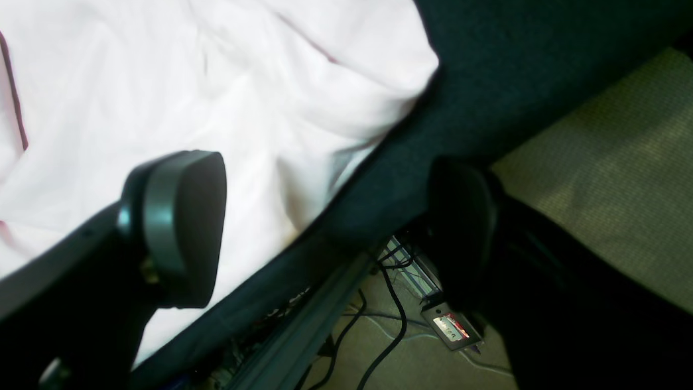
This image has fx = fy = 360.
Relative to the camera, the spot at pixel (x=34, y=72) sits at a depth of 19.7 cm.
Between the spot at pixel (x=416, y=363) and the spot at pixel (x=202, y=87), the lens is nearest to the spot at pixel (x=202, y=87).
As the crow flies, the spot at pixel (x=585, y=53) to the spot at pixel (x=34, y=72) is 26.3 cm.
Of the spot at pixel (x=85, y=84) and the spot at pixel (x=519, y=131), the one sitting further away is the spot at pixel (x=85, y=84).
